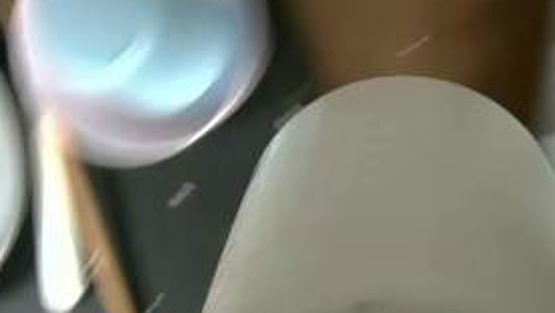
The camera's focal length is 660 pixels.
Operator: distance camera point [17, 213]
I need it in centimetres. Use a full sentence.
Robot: The camera sees point [17, 213] at a depth of 39.7 centimetres.
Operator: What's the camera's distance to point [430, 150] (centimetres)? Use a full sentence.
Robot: The distance from the camera to point [430, 150] comes out to 9.7 centimetres.
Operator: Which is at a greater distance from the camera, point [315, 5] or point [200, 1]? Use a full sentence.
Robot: Measured from the camera, the farther of point [315, 5] and point [200, 1] is point [315, 5].
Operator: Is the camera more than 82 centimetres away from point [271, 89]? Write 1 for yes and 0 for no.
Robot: 0
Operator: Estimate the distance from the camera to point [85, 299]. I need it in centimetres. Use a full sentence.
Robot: Measured from the camera, point [85, 299] is 38.5 centimetres away.
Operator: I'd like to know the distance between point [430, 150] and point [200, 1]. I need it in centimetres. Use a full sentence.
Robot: Between point [430, 150] and point [200, 1], the distance is 22.2 centimetres.
